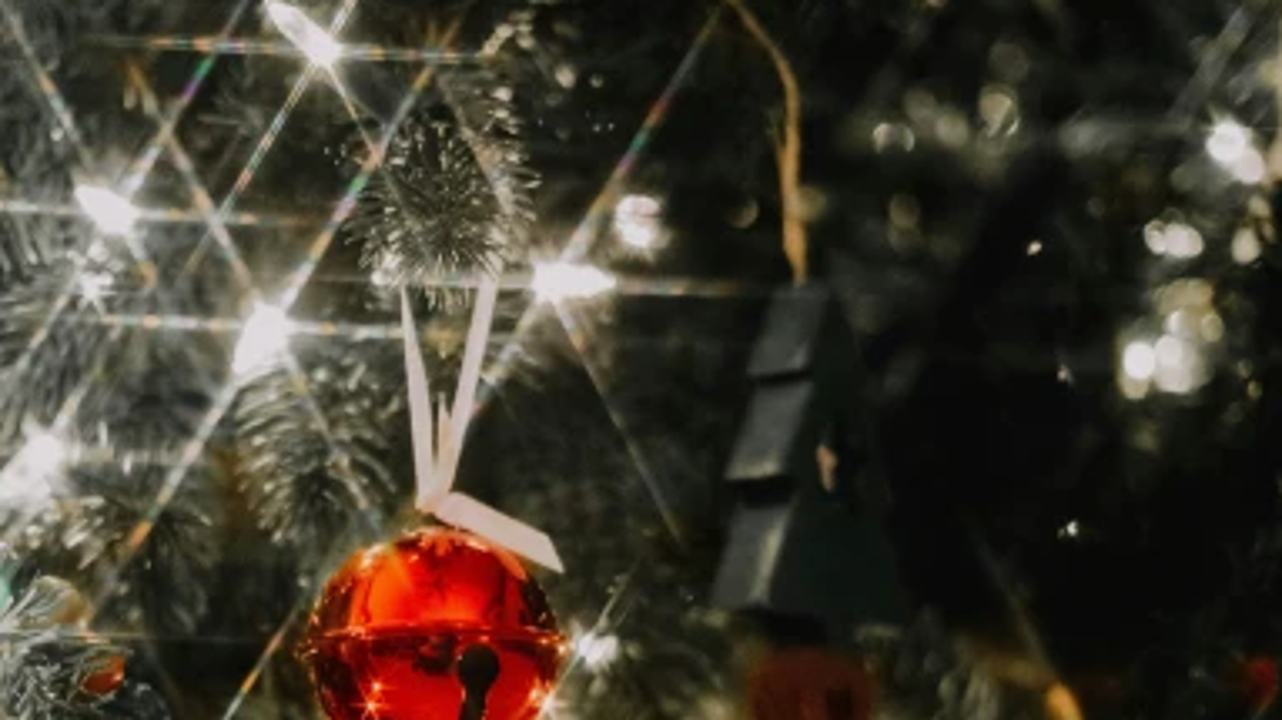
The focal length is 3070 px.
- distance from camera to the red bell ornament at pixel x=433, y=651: 67.6 centimetres
